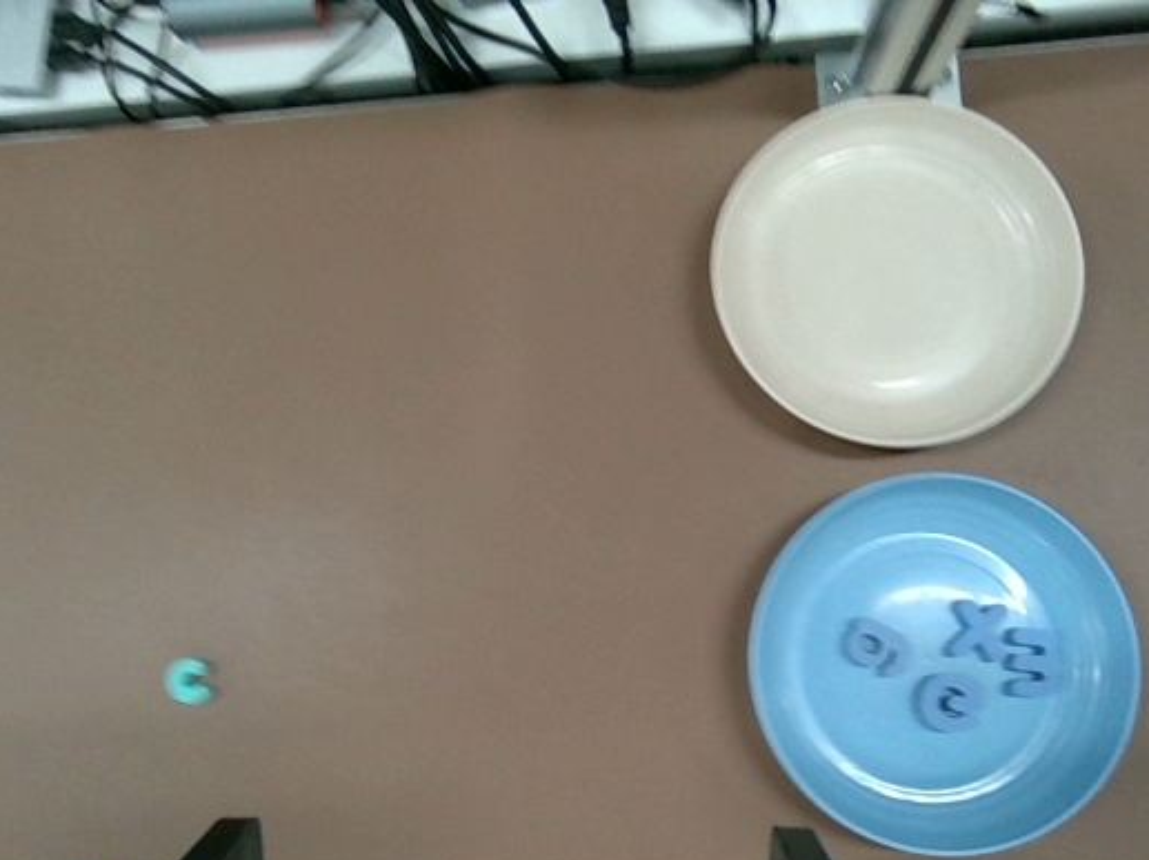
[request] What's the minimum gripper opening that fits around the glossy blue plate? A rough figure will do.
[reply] 196mm
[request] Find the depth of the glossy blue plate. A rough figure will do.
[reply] 455mm
